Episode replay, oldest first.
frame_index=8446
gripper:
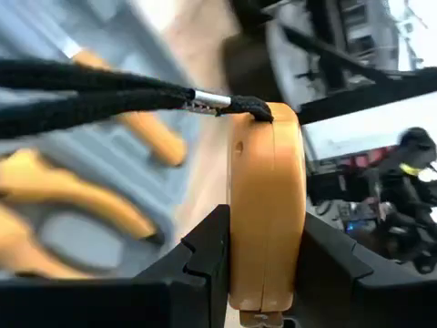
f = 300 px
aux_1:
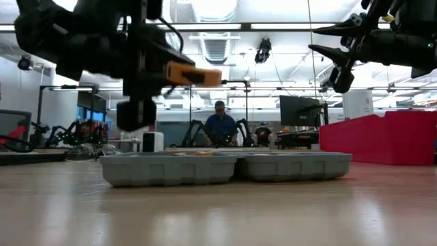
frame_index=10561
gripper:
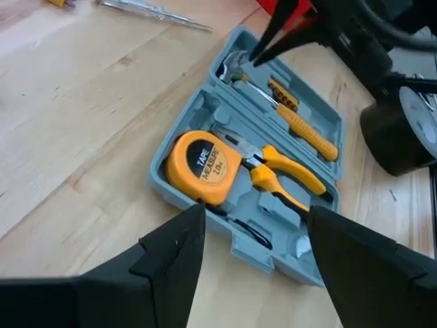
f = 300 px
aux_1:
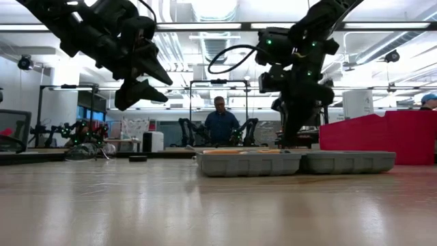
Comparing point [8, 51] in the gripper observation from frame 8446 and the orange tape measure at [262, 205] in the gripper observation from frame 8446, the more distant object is point [8, 51] in the gripper observation from frame 8446.
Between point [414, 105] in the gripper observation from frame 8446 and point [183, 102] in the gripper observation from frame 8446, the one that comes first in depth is point [183, 102] in the gripper observation from frame 8446.
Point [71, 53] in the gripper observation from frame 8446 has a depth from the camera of 171 mm.
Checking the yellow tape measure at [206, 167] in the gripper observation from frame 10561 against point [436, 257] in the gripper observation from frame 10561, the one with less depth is the yellow tape measure at [206, 167] in the gripper observation from frame 10561.
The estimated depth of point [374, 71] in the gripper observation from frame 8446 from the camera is 507 mm.
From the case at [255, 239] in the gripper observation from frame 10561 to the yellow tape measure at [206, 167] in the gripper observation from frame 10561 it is 76 mm.
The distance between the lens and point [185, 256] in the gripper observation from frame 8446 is 66 mm.
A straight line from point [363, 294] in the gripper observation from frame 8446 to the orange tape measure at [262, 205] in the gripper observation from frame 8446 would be 32 mm long.
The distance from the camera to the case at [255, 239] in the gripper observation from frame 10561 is 255 mm.
